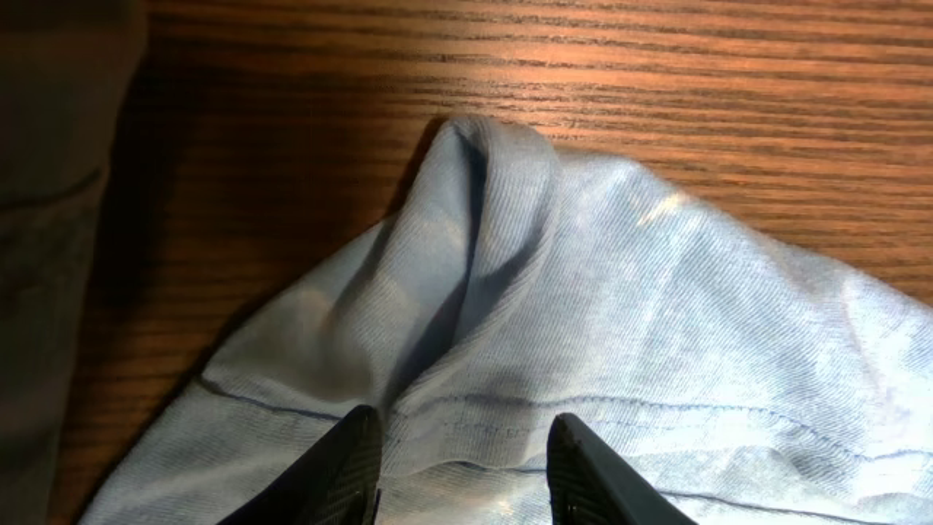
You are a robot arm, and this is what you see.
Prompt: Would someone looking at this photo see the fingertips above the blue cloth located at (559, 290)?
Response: No.

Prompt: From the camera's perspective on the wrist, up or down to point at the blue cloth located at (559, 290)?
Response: Should be up.

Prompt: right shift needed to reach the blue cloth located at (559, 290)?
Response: Yes.

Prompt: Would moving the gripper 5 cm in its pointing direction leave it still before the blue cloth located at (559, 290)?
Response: No.

